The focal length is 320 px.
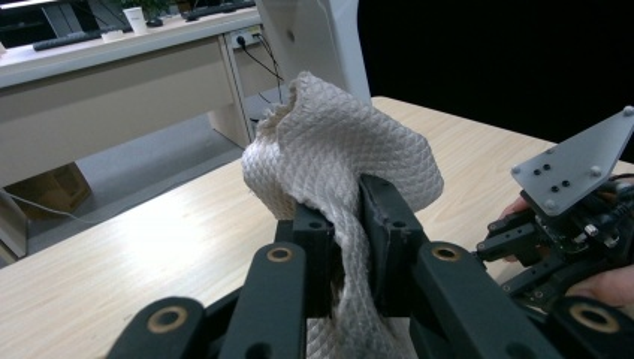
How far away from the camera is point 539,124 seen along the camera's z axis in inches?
43.71

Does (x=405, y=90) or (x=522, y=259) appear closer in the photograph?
(x=522, y=259)

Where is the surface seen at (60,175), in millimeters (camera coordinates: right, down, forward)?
(-1270, -16, 1599)

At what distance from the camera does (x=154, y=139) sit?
2.280 meters

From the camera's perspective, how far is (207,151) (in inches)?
79.90

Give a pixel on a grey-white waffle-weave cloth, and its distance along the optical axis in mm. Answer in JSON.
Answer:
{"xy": [337, 157], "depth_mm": 99}

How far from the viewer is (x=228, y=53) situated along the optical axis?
1593mm

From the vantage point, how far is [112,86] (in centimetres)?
137.3

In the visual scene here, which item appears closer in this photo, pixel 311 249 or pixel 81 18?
pixel 311 249

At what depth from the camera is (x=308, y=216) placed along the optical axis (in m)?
0.085

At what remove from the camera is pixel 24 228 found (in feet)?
5.029

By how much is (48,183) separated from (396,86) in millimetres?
1713

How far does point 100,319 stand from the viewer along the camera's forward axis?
33.9 cm

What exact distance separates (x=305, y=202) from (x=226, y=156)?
1.941m

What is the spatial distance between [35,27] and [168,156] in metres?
2.872

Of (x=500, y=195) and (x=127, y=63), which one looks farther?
(x=127, y=63)

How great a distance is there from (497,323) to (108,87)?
1.653m

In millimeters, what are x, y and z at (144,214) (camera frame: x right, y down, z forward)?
(-257, 54, 484)
